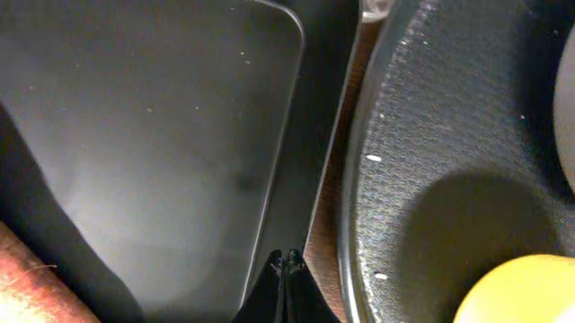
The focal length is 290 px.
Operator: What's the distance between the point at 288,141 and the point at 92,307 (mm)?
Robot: 121 mm
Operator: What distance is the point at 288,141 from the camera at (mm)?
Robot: 140 mm
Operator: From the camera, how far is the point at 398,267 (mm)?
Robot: 152 mm
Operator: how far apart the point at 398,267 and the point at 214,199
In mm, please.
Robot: 101 mm
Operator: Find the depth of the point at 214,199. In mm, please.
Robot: 138 mm
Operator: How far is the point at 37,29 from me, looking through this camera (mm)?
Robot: 119 mm
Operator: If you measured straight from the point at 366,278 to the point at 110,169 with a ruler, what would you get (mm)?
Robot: 135 mm
